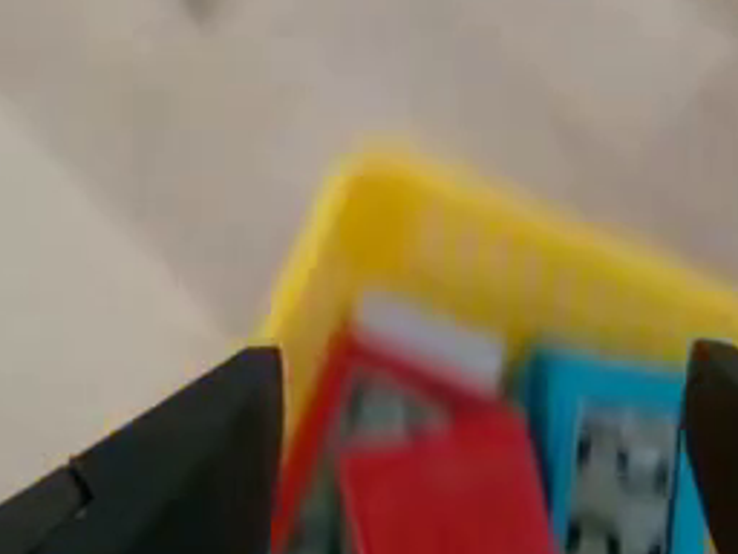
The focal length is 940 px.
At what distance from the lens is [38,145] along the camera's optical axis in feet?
0.723

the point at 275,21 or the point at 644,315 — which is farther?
the point at 275,21

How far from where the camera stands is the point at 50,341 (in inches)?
8.47

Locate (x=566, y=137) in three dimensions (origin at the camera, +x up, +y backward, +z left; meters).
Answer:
(0.035, -0.229, -0.049)

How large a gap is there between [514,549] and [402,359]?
0.042 m

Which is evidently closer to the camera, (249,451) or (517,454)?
(249,451)

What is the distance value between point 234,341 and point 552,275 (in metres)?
0.079

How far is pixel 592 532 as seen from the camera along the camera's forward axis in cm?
18.5

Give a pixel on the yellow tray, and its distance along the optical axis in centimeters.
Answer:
(479,238), 17.4 centimeters

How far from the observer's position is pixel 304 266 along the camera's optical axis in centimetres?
16.2

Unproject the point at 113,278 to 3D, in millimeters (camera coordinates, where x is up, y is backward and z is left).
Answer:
(0, -218, 58)

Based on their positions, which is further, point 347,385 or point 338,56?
point 338,56

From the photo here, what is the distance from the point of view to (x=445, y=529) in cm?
16.9

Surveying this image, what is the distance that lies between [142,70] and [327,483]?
110 millimetres

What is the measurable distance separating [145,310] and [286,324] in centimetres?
6.6

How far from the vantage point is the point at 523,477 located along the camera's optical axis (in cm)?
17.3

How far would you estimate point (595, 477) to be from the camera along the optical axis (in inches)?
7.31

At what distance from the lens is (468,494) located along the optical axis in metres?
0.171
